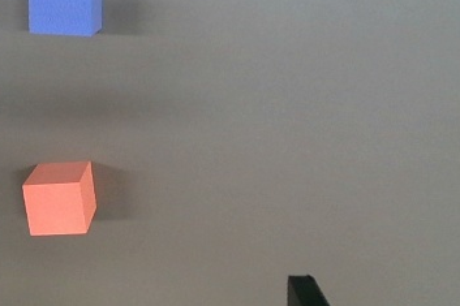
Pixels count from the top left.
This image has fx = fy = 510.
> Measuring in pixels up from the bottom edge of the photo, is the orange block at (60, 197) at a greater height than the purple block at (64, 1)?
No.
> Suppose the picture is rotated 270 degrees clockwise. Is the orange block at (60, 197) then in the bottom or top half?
Bottom.
